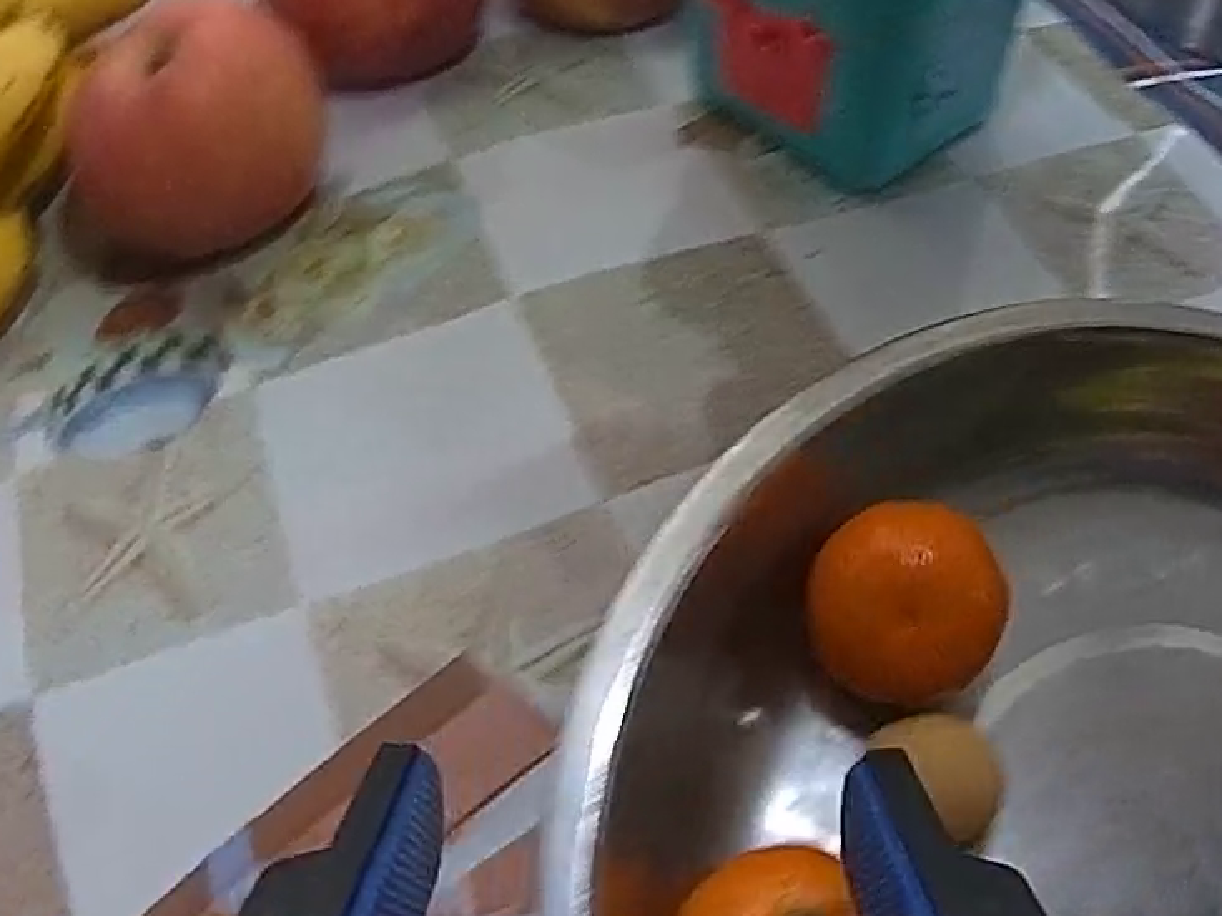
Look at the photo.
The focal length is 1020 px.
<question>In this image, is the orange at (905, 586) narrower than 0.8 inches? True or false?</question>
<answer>False</answer>
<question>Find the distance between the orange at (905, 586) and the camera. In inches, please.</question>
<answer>It's roughly 6.8 inches from the lens.</answer>
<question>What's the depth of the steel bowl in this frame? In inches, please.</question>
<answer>Depth: 8.1 inches.</answer>
